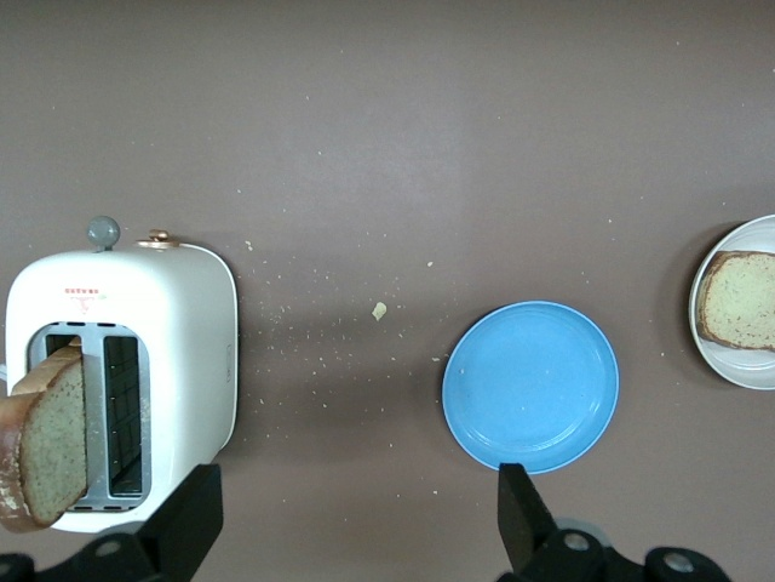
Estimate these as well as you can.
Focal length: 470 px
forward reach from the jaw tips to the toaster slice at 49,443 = 14.6cm.
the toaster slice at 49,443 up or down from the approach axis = Down.
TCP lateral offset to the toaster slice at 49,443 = 22.2cm to the left.
